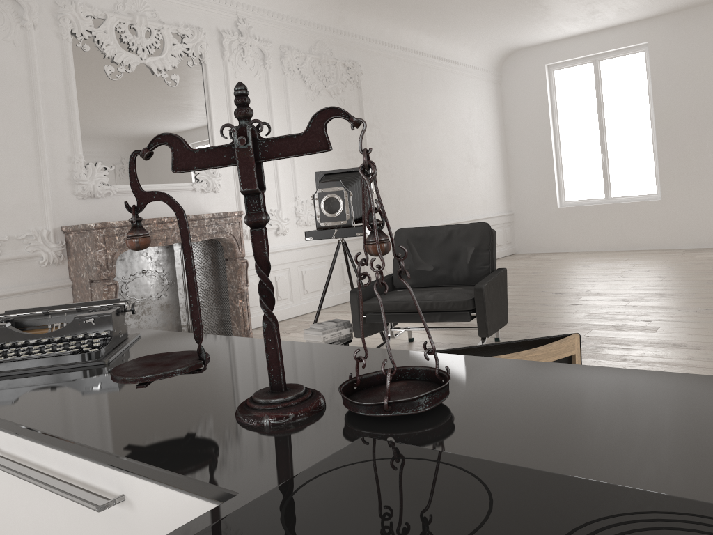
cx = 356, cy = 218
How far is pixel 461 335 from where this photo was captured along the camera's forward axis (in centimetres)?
526

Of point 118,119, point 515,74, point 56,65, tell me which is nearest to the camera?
point 56,65

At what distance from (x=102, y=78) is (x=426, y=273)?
3224mm

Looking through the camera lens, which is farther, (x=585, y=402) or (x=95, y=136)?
(x=95, y=136)

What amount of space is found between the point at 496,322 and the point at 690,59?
7.76 meters

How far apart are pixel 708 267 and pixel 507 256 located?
13.5ft

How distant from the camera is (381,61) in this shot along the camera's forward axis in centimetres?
868

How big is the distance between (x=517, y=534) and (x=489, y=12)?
9.24 metres

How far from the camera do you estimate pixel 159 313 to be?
18.8 feet

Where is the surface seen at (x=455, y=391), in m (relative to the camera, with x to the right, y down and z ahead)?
(0.15, 0.26, 0.91)

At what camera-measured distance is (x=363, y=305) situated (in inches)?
171

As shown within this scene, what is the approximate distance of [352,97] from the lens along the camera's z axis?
809cm

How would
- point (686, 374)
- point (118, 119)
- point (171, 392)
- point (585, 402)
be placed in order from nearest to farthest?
point (585, 402) < point (686, 374) < point (171, 392) < point (118, 119)

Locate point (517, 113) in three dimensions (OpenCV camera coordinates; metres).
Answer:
(3.05, -1.98, 11.63)

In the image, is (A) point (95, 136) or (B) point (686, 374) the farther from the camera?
(A) point (95, 136)

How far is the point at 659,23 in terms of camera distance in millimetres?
10063

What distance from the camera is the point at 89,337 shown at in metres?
1.44

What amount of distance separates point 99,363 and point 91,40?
4.65m

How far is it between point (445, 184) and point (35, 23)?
6496 mm

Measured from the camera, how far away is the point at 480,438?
0.73 metres

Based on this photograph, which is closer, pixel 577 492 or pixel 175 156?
pixel 577 492

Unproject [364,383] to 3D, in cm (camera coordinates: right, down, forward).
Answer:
(1, 25, 93)

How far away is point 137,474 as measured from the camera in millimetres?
755
